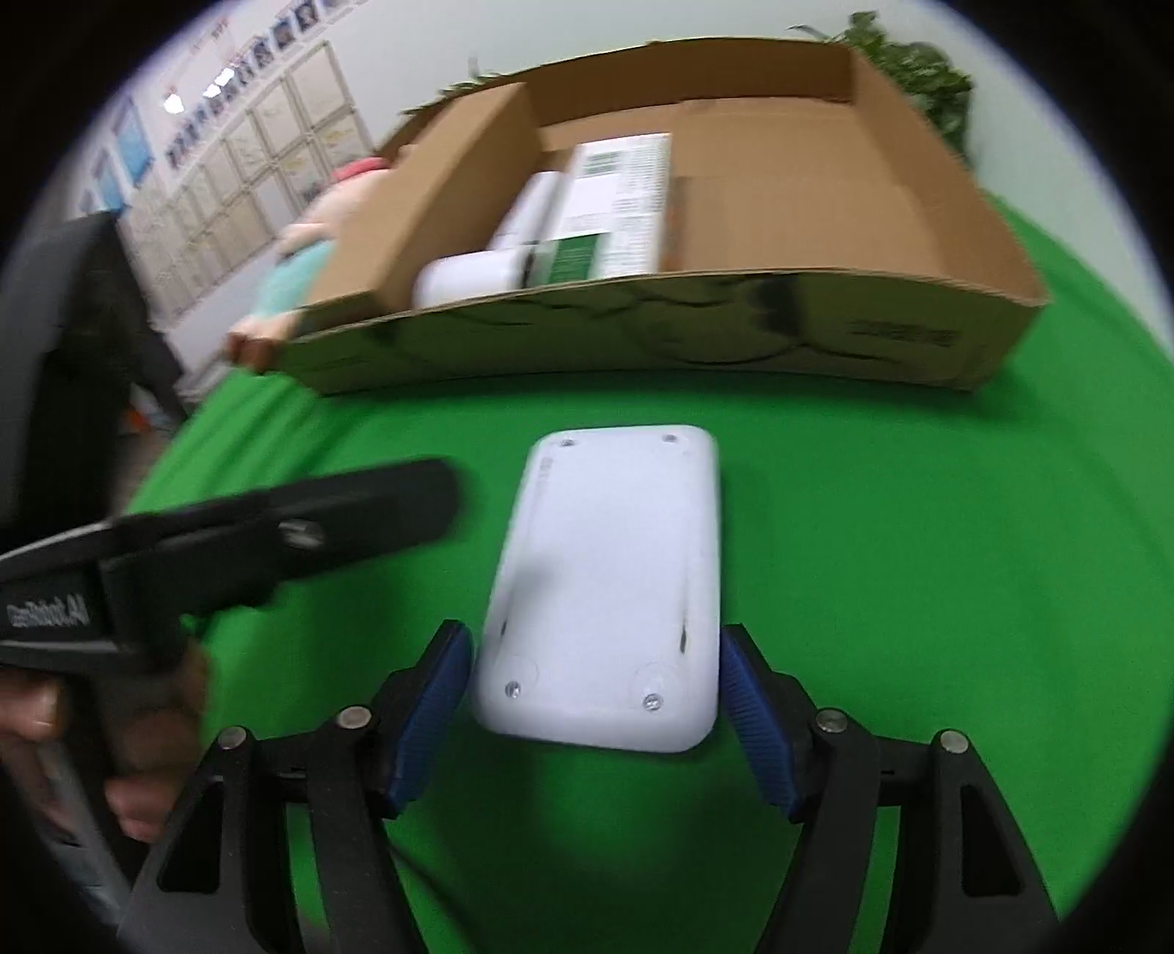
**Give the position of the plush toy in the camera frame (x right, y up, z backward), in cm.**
[-21.0, 10.4, -21.1]

